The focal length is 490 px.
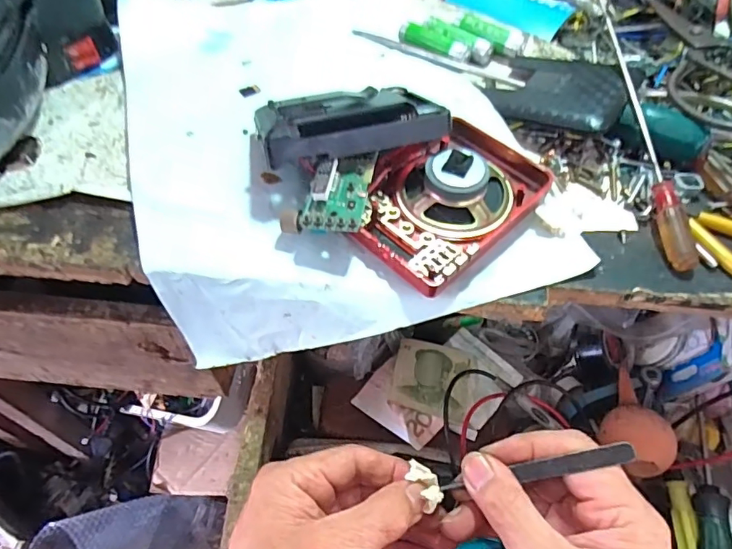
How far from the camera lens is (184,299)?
11.55 inches

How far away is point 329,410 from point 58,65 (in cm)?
34.0

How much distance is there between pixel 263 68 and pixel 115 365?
0.273 m

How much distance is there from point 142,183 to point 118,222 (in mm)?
29

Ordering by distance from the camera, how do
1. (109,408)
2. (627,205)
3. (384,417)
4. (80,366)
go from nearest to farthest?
(627,205), (384,417), (80,366), (109,408)

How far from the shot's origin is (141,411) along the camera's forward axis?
2.562 feet

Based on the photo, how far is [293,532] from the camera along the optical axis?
0.233 metres

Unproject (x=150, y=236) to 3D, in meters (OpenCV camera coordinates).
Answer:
(-0.129, -0.023, 0.293)

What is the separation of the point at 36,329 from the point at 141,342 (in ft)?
0.254

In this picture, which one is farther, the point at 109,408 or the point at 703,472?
the point at 109,408

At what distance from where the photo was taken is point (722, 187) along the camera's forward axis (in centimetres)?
32.2

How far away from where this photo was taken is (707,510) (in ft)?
1.182

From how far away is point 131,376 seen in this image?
0.426m

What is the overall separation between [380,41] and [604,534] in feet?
1.266

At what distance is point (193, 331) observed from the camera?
0.997ft

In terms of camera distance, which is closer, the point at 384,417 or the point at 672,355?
the point at 384,417

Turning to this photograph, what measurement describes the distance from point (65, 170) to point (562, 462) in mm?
352

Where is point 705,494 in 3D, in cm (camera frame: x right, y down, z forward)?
(25.4, 16.5, 36.7)

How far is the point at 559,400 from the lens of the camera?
42.3 centimetres

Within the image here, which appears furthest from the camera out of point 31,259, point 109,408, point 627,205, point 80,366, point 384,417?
point 109,408

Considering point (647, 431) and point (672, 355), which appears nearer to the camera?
point (647, 431)

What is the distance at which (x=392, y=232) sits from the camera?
30.1 cm

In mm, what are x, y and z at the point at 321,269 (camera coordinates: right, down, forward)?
(-26, -3, 286)
